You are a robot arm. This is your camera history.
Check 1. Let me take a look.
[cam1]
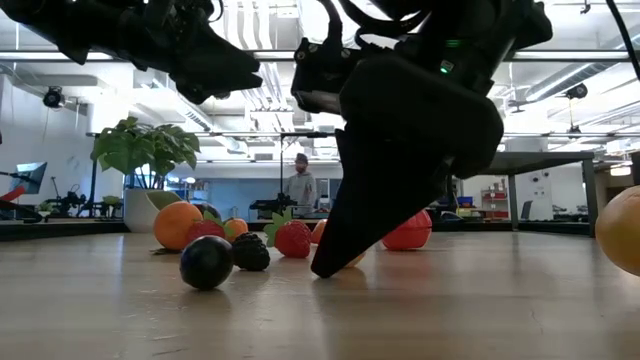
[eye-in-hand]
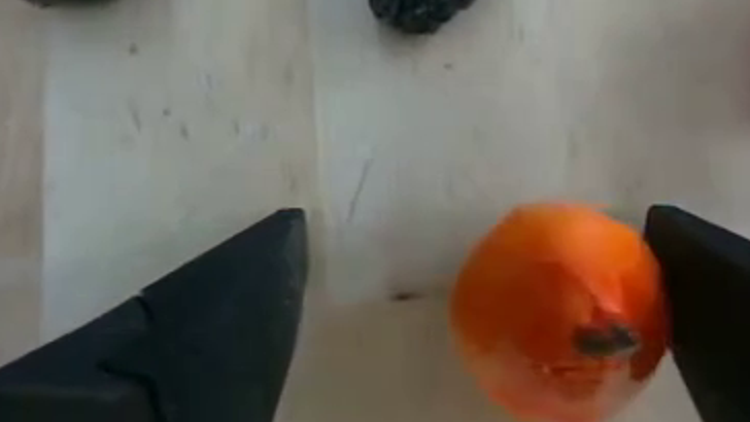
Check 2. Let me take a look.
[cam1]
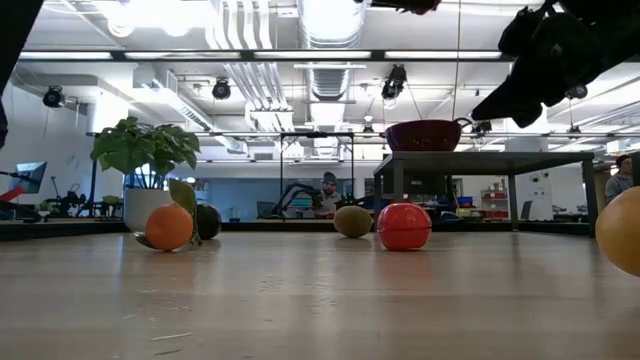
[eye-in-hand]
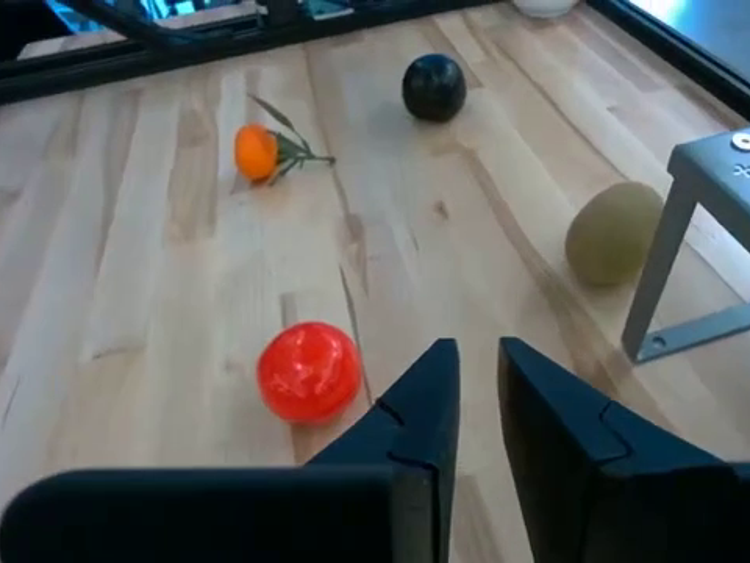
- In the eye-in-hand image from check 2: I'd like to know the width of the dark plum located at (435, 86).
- 5.7 cm, roughly.
